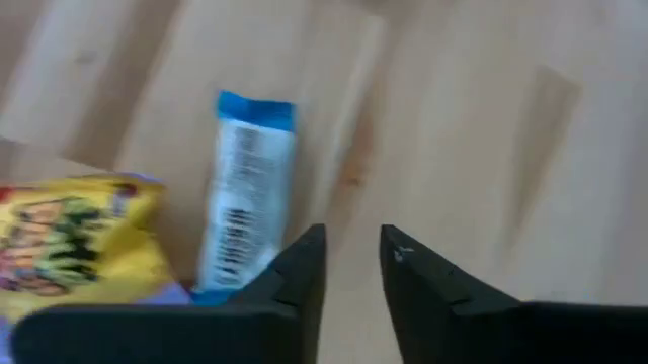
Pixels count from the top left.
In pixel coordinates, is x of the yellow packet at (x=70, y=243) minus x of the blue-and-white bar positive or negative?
negative
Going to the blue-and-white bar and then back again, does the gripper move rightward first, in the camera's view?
no
